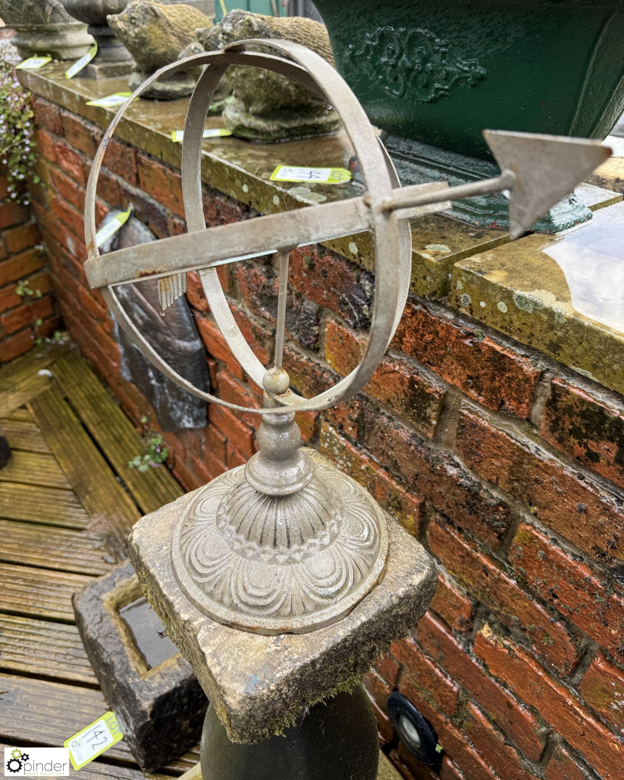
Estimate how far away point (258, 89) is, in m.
1.155
